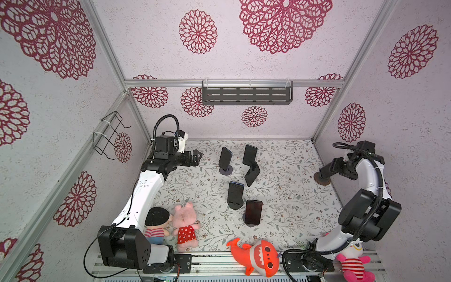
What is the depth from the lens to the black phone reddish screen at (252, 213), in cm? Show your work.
Edges: (244, 211), (261, 215)
True size ≈ 7.9 cm
Apparent size = √((261 − 244)² + (215 − 211)²) = 17 px
Focal length ≈ 170 px
Depth = focal length × true size / apparent size = 170 × 7.9 / 17 = 79.0 cm
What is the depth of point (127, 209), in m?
0.446
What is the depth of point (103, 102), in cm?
81.8
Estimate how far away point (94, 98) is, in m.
0.754
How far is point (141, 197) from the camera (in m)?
0.472
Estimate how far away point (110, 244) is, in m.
0.404
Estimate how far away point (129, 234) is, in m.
0.400
